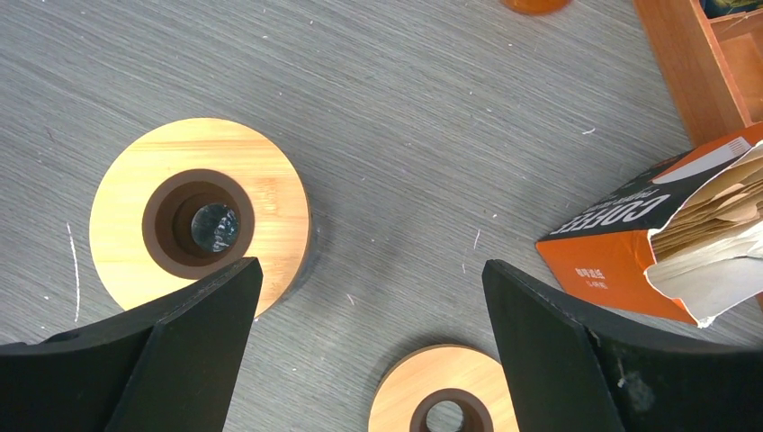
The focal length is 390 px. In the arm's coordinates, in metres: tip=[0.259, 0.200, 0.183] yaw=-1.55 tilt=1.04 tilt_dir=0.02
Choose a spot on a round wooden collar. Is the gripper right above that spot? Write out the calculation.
Round wooden collar: at (202, 162)
Spot straight below the gripper: (370, 277)
Gap right in the image ≈ -0.093 m
Gap up in the image ≈ 0.061 m
Image right, in the arm's axes = (cos(yaw), sin(yaw)) = (cos(-1.55), sin(-1.55)) = (0.021, -1.000)
Image up, in the arm's axes = (-sin(yaw), cos(yaw)) = (1.000, 0.021)
Move = gap right * image right + gap up * image up = -0.093 * (0.021, -1.000) + 0.061 * (1.000, 0.021) = (0.059, 0.094) m
New position = tip + move = (0.259, 0.200) + (0.059, 0.094) = (0.318, 0.294) m
Length of the move = sqrt(0.059^2 + 0.094^2) = 0.111 m
Lined up (within 0.02 m)? 0.111 >= 0.02, so no
